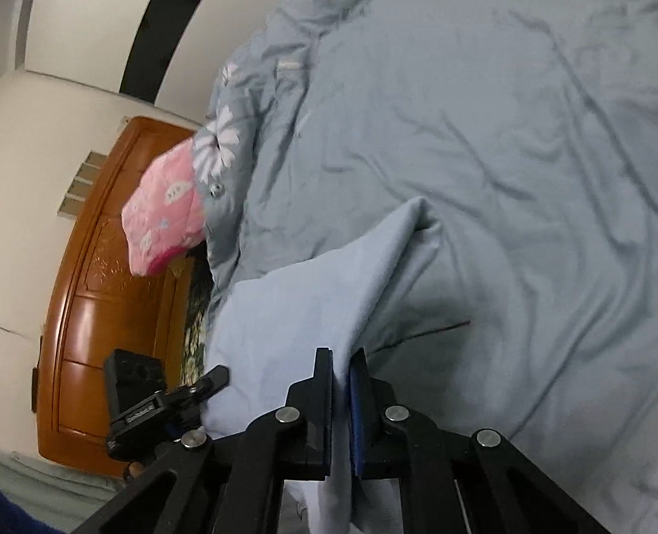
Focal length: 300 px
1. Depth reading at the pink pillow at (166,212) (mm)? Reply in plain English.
That's 629 mm.
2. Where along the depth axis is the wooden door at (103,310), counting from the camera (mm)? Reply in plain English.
Estimated at 921 mm.
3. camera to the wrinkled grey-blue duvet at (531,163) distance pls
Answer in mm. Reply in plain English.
About 161 mm from the camera.
